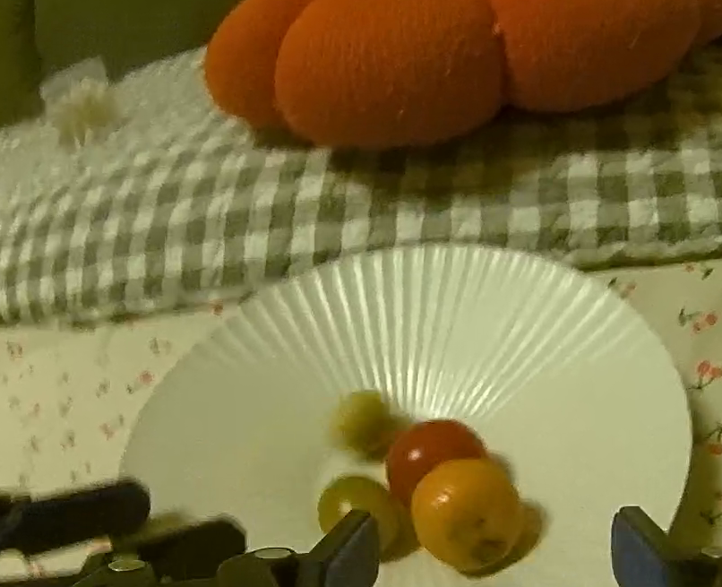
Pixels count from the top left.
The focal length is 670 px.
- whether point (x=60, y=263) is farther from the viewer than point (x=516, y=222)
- Yep.
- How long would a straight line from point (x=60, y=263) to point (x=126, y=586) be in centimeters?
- Estimated: 41.5 centimeters.
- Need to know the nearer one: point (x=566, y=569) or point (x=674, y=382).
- Pretty sure it's point (x=566, y=569).
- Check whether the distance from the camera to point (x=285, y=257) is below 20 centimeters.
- Nope.
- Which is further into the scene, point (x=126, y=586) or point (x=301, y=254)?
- Point (x=301, y=254) is deeper.
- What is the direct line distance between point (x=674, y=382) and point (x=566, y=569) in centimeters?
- I'd say 7.6 centimeters.
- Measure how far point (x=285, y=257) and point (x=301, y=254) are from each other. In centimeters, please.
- My estimate is 1.0 centimeters.
